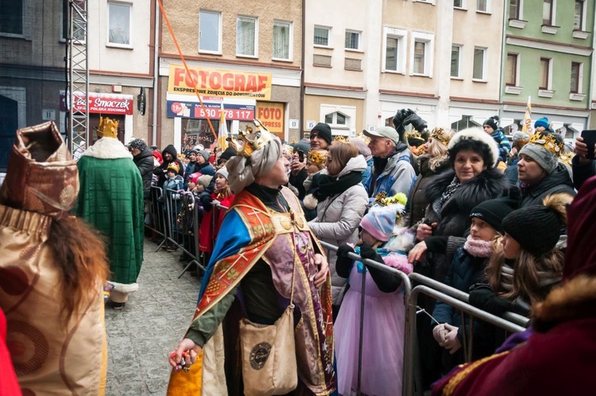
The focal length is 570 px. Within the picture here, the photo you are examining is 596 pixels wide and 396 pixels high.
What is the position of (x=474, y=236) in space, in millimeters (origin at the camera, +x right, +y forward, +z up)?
(1070, 3443, -233)

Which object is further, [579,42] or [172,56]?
[579,42]

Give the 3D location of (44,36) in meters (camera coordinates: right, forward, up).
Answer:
(-2.75, 6.17, 1.75)

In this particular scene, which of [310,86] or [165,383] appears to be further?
[310,86]

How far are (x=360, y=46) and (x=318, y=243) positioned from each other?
22106 millimetres

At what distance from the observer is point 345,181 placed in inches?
191

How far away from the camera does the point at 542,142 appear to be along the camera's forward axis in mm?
4418

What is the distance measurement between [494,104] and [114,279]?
2458 cm

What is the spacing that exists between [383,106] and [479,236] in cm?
2225

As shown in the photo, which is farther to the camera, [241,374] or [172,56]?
[172,56]

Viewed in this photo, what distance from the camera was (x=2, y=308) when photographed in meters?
2.03

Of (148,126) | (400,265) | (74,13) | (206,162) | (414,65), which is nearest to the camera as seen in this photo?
(400,265)

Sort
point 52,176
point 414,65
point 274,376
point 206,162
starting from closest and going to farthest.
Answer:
point 52,176
point 274,376
point 206,162
point 414,65

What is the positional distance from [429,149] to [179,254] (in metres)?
5.89

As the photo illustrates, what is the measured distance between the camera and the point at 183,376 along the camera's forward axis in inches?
115

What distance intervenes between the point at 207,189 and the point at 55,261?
239 inches

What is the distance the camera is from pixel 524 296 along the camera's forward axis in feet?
9.04

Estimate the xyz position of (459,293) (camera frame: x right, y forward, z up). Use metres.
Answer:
(0.83, 2.92, -0.49)

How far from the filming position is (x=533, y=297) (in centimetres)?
268

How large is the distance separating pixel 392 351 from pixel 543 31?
93.6 feet

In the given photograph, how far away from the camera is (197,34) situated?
21.2 metres

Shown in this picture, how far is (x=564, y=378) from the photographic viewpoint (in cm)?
103

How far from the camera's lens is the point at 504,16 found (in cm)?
2720
